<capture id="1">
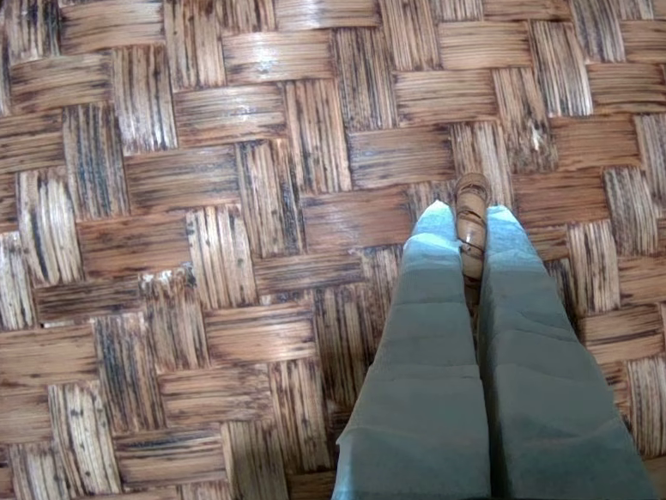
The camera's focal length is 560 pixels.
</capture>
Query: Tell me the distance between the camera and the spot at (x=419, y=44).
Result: about 13.3 centimeters
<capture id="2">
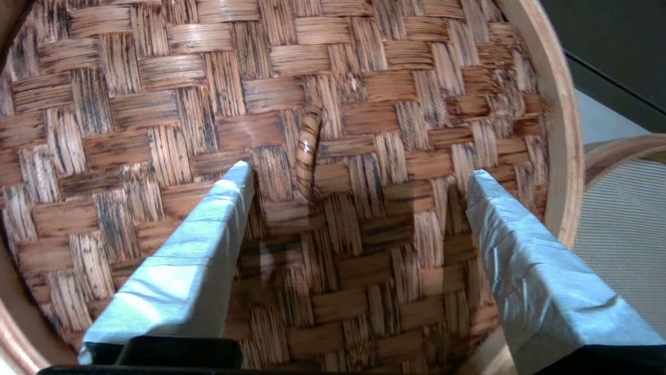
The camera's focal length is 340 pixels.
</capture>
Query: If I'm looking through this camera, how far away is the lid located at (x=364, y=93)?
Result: about 14.3 centimeters
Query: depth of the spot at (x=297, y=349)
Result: about 14.2 centimeters
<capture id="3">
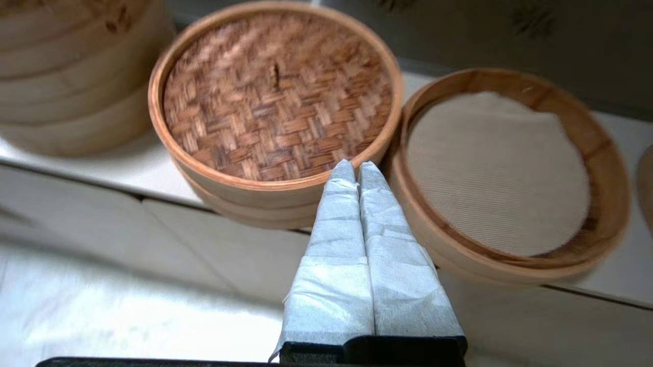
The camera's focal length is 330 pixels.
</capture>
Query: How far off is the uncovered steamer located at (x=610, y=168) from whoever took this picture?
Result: about 37.8 centimeters
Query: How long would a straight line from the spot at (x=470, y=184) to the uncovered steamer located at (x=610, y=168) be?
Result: about 15.9 centimeters
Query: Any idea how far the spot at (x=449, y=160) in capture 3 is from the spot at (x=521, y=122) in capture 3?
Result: about 11.9 centimeters
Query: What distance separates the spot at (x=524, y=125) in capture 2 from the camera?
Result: about 16.8 centimeters
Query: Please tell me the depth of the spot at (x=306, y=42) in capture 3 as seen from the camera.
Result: about 38.4 centimeters
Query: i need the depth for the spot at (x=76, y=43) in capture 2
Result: about 12.8 centimeters
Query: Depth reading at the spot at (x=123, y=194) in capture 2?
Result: about 13.0 centimeters
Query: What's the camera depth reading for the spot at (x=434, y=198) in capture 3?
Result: about 37.8 centimeters
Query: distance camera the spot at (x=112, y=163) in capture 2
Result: about 12.9 centimeters
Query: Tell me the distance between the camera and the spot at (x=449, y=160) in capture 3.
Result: about 40.2 centimeters
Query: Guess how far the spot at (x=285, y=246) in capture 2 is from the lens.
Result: about 13.7 centimeters
